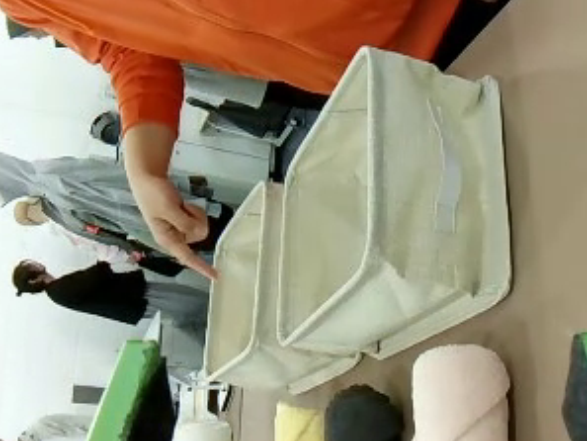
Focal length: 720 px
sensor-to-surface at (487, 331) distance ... 0.595 m
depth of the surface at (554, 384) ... 0.494 m
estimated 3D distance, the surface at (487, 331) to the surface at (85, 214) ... 2.522 m
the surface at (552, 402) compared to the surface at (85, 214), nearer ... the surface at (552, 402)
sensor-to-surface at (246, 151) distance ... 4.758 m
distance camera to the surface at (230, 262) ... 1.114 m
